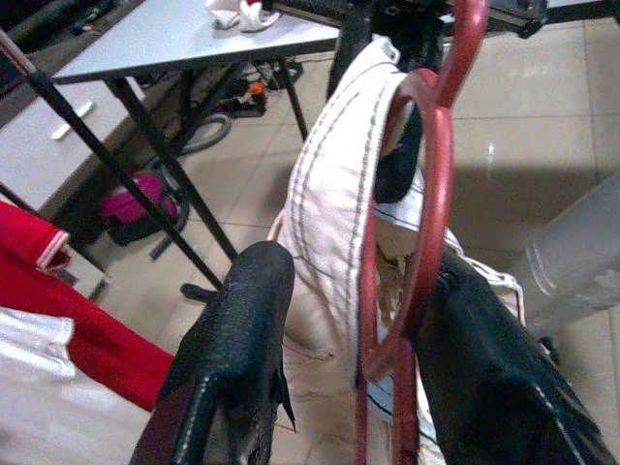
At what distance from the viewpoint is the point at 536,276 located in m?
0.465

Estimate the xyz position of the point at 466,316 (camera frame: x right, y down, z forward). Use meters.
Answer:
(0.026, 0.014, 0.065)

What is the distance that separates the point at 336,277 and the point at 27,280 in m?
0.578

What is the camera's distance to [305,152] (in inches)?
4.33

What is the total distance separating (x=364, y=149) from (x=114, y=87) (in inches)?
29.06

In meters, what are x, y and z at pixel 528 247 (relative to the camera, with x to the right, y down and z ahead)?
(0.272, 0.019, 0.487)

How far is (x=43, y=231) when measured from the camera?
1.571ft

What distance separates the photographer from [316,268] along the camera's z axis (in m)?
0.107

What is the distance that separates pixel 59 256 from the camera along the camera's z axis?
19.99 inches

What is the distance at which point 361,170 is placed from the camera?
96 mm

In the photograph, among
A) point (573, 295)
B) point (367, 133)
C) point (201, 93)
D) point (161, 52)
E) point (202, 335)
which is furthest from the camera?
point (201, 93)

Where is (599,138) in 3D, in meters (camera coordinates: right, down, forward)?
(0.804, -0.263, 1.080)

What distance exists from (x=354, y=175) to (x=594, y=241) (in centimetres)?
40.4

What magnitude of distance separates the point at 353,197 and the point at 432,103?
0.033 metres

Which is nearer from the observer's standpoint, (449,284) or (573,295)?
(449,284)

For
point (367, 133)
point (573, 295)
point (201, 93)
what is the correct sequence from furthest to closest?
1. point (201, 93)
2. point (573, 295)
3. point (367, 133)

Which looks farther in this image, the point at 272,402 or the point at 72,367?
the point at 72,367

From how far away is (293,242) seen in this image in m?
0.114

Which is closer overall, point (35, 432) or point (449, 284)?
point (449, 284)

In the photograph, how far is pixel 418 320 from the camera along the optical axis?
7.3 cm

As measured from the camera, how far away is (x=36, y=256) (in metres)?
0.478

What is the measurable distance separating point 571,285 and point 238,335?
47.6 centimetres
